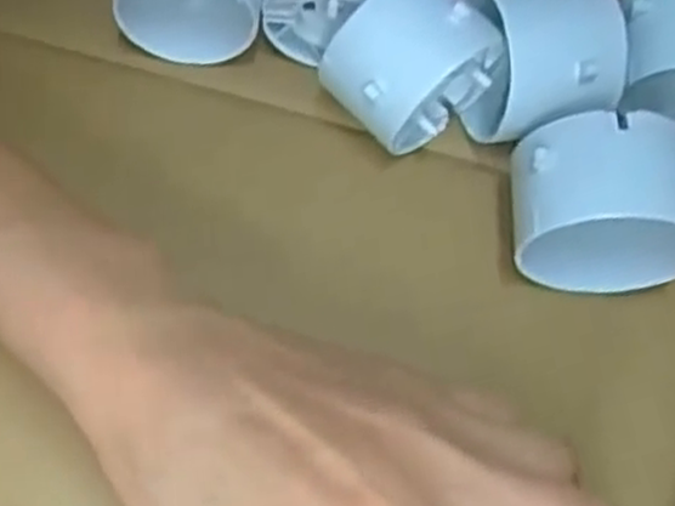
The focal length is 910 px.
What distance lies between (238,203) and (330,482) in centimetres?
13.2

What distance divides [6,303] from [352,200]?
0.13m

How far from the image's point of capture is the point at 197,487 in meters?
0.20

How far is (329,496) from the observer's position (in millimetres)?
197

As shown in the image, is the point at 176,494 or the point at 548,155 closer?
the point at 176,494

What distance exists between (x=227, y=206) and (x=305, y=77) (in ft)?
0.18

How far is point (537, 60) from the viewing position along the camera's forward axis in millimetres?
295

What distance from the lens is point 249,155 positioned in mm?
314

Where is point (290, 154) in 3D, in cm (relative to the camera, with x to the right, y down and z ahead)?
(-1.7, -3.4, 31.7)

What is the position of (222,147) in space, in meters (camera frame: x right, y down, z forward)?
(-0.040, -0.037, 0.314)

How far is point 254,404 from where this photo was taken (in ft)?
0.69

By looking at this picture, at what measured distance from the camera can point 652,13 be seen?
29.9 centimetres

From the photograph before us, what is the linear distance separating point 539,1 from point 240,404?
16.4cm

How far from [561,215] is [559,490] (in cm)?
8.3

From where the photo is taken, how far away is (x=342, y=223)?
0.31m

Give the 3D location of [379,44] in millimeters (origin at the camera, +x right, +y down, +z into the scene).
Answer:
(11, -64, 286)

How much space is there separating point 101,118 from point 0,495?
13.3 cm

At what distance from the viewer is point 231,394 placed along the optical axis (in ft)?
0.69

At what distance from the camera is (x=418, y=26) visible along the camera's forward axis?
0.929 feet
